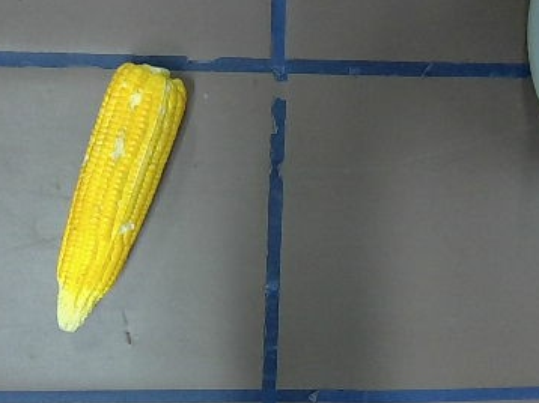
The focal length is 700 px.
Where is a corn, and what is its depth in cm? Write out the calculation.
Pixel: (140, 113)
Edge pixels: (65, 330), (157, 67)
Size in pixels = √((157 - 65)² + (330 - 67)²) = 279 px
Physical size ≈ 18.6 cm
Distance = focal length × physical size / size in pixels = 700 × 18.6 / 279 = 46.7 cm
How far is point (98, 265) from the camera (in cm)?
45.3
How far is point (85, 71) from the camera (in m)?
0.473
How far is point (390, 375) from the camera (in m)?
0.516
